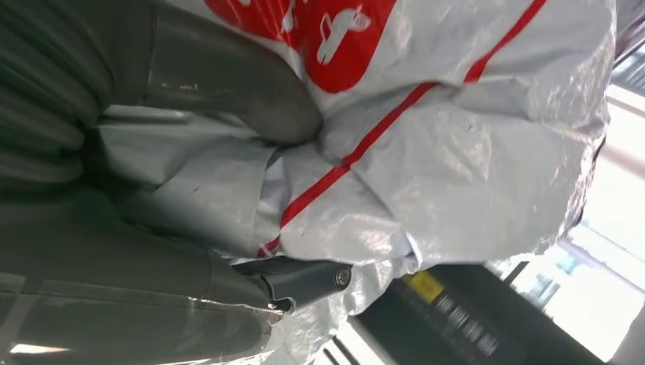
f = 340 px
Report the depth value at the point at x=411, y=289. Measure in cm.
34.1
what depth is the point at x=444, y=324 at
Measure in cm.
31.7
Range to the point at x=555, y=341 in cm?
30.7
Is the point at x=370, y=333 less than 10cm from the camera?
No
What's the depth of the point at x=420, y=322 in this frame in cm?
31.8
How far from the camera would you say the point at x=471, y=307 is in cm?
32.8
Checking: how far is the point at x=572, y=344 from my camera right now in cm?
30.6
